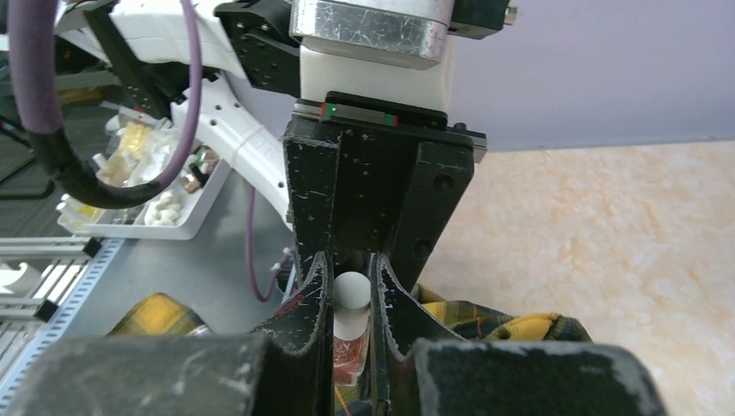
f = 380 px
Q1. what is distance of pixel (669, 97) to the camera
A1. 60.5 cm

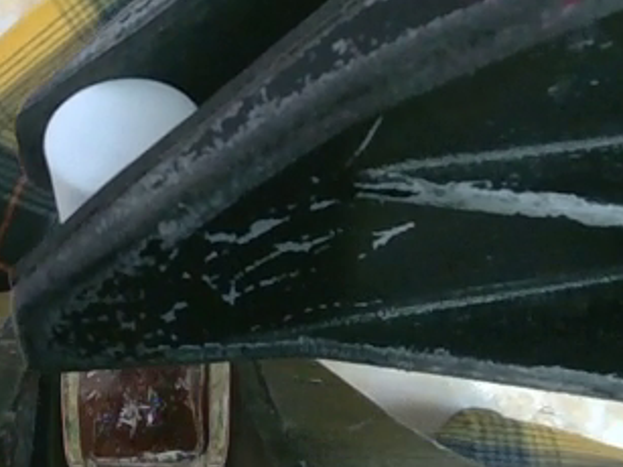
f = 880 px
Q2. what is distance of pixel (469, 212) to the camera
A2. 8.0 cm

